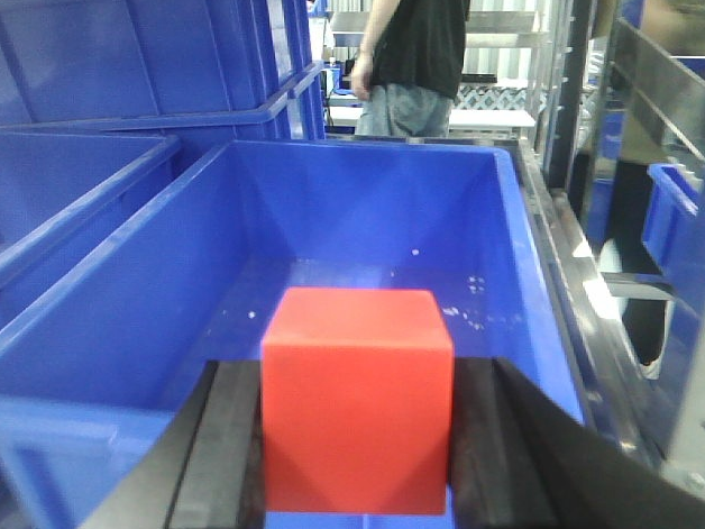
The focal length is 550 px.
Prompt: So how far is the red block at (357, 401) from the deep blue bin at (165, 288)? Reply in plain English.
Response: roughly 474 millimeters

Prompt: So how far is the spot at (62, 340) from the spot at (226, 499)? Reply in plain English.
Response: roughly 371 millimeters

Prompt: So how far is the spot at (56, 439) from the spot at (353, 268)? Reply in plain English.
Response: roughly 474 millimeters

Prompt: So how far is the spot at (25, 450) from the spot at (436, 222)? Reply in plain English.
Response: roughly 508 millimeters

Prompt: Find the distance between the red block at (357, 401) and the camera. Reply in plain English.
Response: It's 102 millimeters away.

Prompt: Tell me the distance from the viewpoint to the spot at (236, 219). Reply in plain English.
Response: It's about 715 millimeters away.

